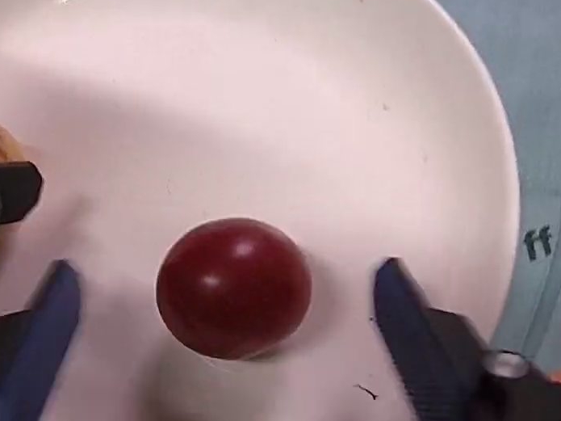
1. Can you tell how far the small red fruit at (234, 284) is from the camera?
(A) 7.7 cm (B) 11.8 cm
B
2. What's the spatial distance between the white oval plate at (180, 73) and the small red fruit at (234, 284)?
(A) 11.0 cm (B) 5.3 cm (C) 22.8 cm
A
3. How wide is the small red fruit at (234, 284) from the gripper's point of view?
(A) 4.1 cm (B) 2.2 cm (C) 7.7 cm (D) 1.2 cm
A
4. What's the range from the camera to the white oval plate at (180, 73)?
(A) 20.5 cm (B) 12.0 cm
A
